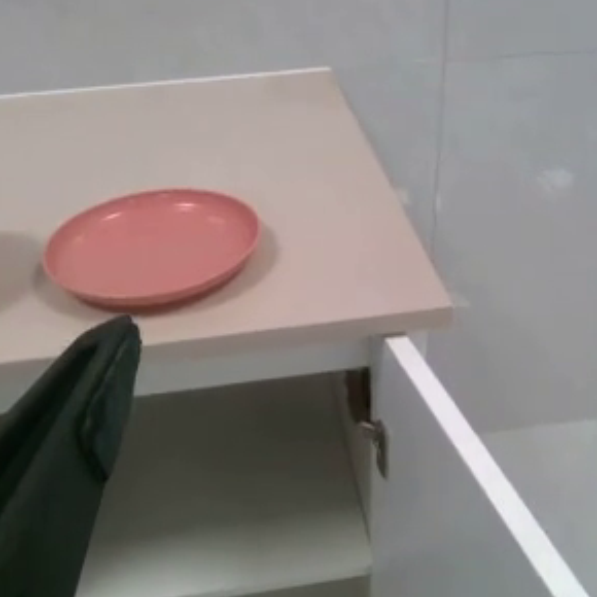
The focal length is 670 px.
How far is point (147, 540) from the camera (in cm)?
74.6
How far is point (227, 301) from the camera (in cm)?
47.7
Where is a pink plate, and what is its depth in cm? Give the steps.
Location: (157, 243)
Edge pixels: (43, 264), (257, 233)
Apparent span = √((257 − 43)² + (264 − 233)²) = 216 px
True span ≈ 16.4 cm
Depth = focal length × true span ÷ apparent span = 670 × 16.4 ÷ 216 = 50.9 cm
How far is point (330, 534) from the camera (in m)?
0.74
